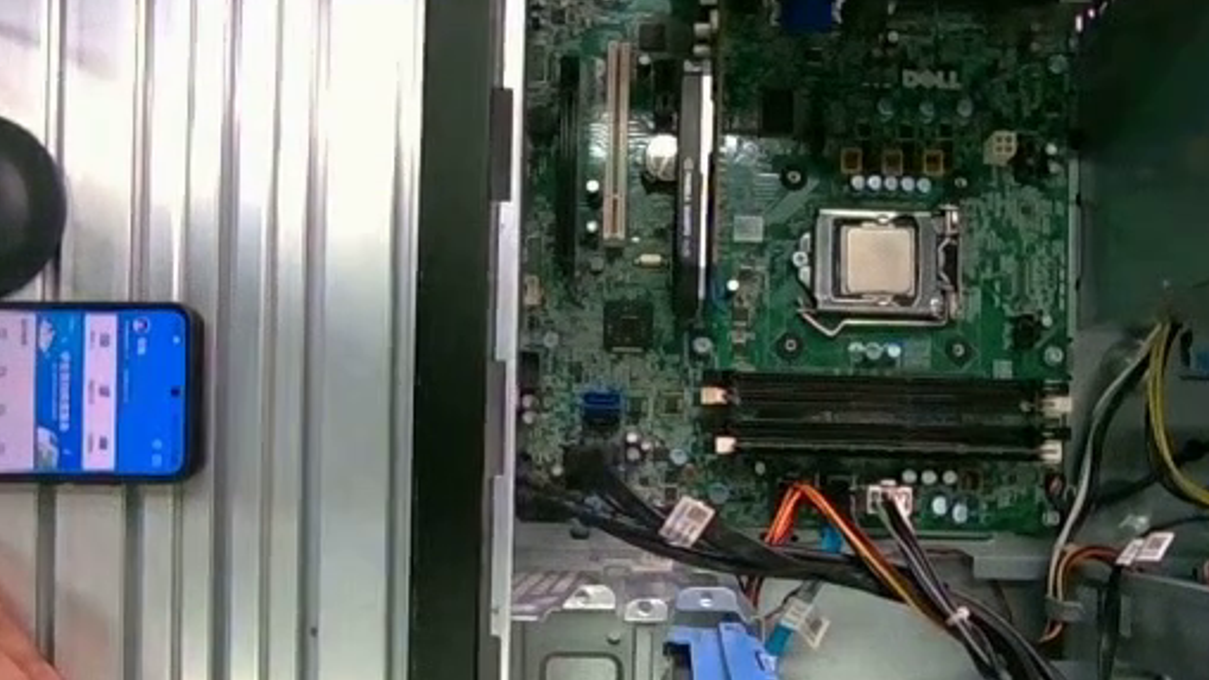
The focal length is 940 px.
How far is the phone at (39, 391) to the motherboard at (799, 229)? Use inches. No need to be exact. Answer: 13 in
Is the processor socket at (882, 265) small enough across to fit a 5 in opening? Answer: Yes
